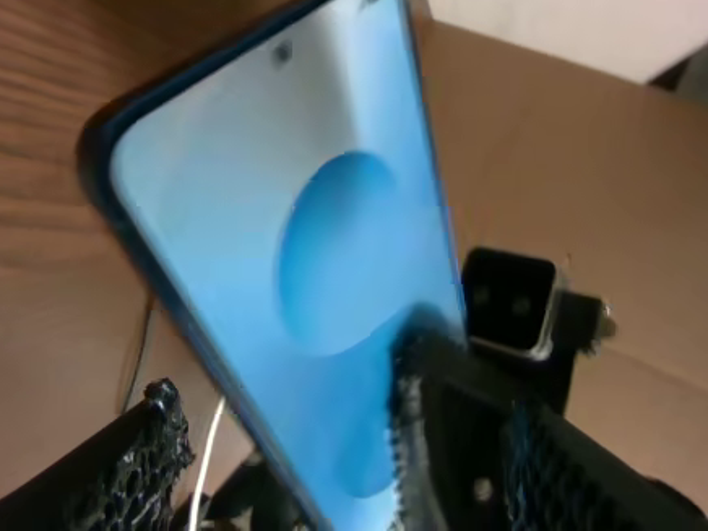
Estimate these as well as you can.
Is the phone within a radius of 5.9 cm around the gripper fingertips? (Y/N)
Y
